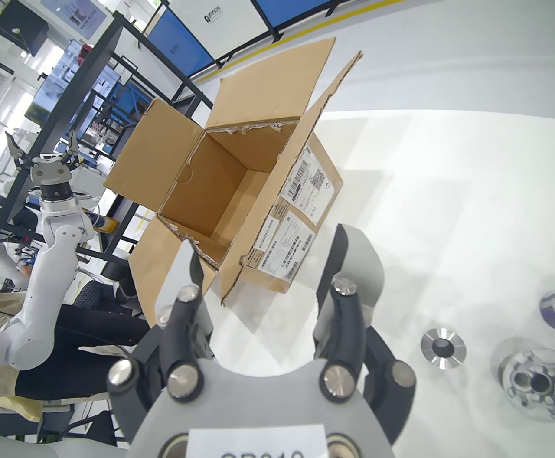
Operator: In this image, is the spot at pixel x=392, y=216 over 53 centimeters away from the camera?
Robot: no
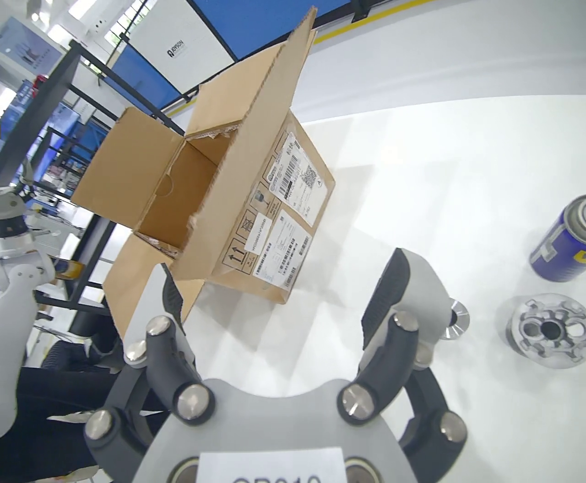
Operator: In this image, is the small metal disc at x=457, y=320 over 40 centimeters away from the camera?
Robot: no
